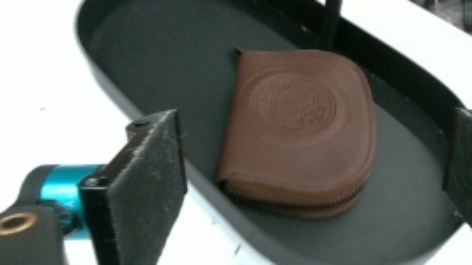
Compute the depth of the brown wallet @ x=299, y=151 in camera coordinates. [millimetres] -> About 202 millimeters.
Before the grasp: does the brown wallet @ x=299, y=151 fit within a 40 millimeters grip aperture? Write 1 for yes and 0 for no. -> 0
